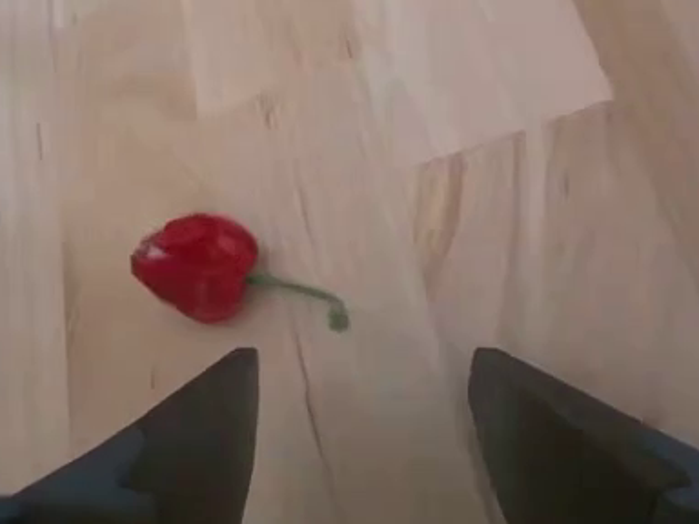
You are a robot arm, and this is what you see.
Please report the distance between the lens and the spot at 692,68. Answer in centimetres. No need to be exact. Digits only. 12
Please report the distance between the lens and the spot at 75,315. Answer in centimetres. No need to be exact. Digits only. 15
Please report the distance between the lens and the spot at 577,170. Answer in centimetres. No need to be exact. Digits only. 12
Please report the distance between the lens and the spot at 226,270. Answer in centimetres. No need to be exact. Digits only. 12
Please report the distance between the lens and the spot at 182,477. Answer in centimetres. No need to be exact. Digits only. 6
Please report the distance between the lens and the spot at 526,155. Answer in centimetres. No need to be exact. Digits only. 12
